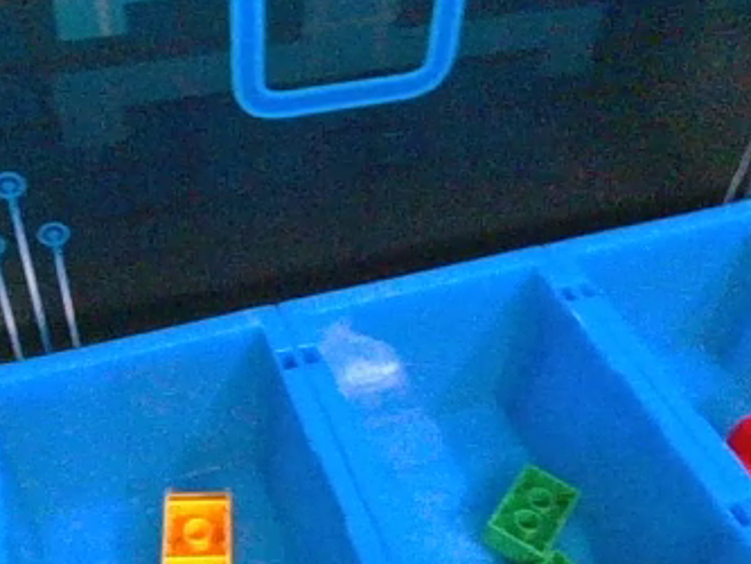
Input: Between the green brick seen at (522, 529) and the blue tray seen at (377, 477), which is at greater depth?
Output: The green brick.
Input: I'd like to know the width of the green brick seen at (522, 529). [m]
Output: 0.032 metres.
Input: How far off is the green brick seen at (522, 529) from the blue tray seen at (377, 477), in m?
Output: 0.125 metres.
